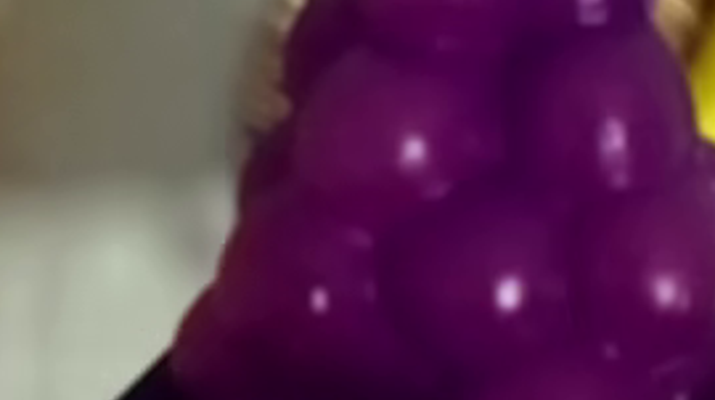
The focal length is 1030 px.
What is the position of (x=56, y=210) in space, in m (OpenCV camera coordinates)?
(-0.102, 0.004, 0.339)

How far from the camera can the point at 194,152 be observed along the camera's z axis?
336mm

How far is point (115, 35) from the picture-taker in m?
0.327

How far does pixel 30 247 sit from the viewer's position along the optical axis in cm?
34.1

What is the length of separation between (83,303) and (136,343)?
0.023 m

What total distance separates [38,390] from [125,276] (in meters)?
0.056

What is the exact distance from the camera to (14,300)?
0.345 metres

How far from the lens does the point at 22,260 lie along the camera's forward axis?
34.2cm

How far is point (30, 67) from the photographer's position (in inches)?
12.91

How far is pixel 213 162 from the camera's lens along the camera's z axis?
338mm

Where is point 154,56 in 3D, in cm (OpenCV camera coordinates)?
(-6.6, -4.6, 32.9)

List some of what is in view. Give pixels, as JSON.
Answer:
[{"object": "grapes", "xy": [477, 260]}]

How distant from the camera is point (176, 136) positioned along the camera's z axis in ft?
1.100

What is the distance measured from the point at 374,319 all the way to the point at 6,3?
26.4 centimetres
